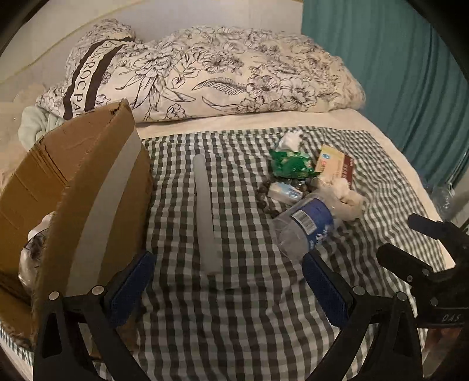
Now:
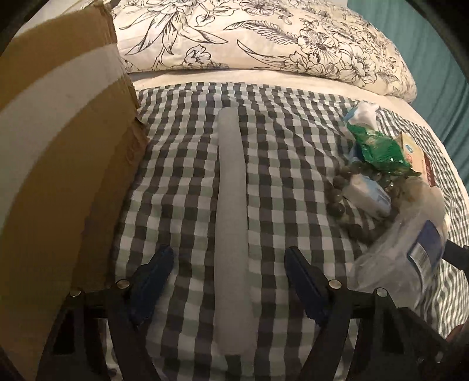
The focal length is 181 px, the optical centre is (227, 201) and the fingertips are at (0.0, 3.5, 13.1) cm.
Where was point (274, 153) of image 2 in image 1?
[226, 179]
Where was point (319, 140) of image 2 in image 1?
[255, 166]
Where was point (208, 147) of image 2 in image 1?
[189, 180]
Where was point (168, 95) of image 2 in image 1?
[160, 147]
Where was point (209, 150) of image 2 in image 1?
[190, 181]
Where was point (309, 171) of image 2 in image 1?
[245, 186]
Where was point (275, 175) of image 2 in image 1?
[226, 191]
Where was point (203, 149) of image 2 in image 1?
[186, 181]
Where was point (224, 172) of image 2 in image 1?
[199, 193]
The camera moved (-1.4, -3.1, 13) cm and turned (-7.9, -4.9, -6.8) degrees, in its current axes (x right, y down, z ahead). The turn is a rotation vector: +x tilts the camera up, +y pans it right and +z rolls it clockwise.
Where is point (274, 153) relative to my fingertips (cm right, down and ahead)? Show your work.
Match in image 1: (226, 179)
Lens distortion: too large to triangulate
Estimated depth ≈ 15.8 cm
Right of the camera ≈ 4.3 cm
Down from the camera ≈ -4.3 cm
Offset = (right, down, depth) - fingertips = (4.3, -4.3, 15.8) - (0.0, 3.5, 13.1) = (4.3, -7.8, 2.7) cm
Between the fingers? no
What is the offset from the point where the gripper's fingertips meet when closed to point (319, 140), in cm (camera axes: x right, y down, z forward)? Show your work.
Match in image 1: (255, 166)
Lens distortion: too large to triangulate
Estimated depth ≈ 16.8 cm
Right of the camera ≈ 9.8 cm
Down from the camera ≈ -6.5 cm
Offset = (right, down, depth) - fingertips = (9.8, -6.5, 16.8) - (0.0, 3.5, 13.1) = (9.8, -10.0, 3.7) cm
Between the fingers? no
